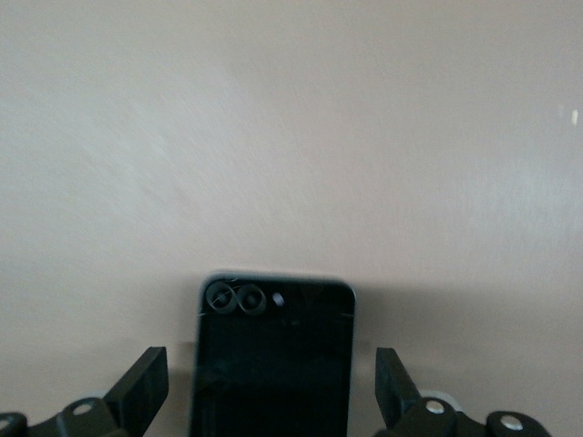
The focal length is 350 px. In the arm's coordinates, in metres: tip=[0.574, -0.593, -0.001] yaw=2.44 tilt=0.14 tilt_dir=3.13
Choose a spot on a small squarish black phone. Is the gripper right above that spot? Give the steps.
Small squarish black phone: at (274, 360)
Where the gripper would land: (272, 355)
Offset right in the picture ≈ 0.001 m
Offset up in the picture ≈ 0.001 m
Picture right, in the arm's axes = (cos(yaw), sin(yaw)) = (cos(2.44), sin(2.44)) = (-0.764, 0.645)
Picture up, in the arm's axes = (-sin(yaw), cos(yaw)) = (-0.645, -0.764)
Move = offset right * picture right + offset up * picture up = 0.001 * (-0.764, 0.645) + 0.001 * (-0.645, -0.764) = (-0.001, 0.000) m
New position = tip + move = (0.574, -0.593) + (-0.001, 0.000) = (0.573, -0.593) m
Length of the move = sqrt((-0.001)^2 + 0.000^2) = 0.001 m
Lined up (within 0.02 m)? 0.001 < 0.02, so yes
